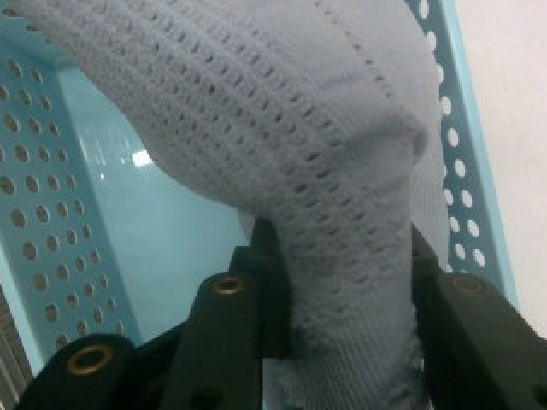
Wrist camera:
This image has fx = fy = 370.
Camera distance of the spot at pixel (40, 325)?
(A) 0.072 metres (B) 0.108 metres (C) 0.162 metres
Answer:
(C) 0.162 metres
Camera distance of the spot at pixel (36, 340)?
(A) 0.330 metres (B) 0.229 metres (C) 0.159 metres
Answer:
(C) 0.159 metres
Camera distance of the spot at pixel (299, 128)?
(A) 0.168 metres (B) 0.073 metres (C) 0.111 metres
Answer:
(B) 0.073 metres
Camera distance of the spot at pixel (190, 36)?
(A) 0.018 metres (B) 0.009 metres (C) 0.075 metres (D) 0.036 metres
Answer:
(C) 0.075 metres
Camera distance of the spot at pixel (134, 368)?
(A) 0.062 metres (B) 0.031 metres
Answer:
(A) 0.062 metres
